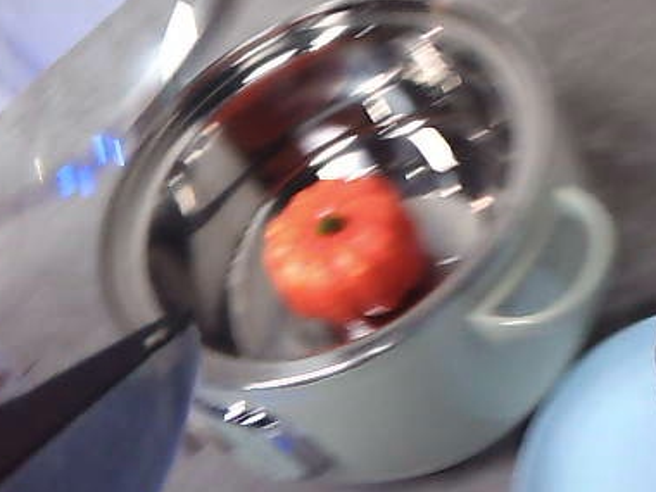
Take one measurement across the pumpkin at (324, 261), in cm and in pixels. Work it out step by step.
Actual span ≈ 7.7 cm
Edge pixels: (274, 289), (411, 215)
Span in pixels = √((411 − 274)² + (289 − 215)²) = 156 px
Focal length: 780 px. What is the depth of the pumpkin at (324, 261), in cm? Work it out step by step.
Distance = focal length × actual span / span in pixels = 780 × 7.7 / 156 = 38.5 cm
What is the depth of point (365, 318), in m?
0.387
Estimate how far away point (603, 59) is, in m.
0.540
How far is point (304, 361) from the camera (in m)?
0.306
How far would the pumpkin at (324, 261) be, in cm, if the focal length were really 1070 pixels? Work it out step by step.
Distance = focal length × actual span / span in pixels = 1070 × 7.7 / 156 = 52.8 cm
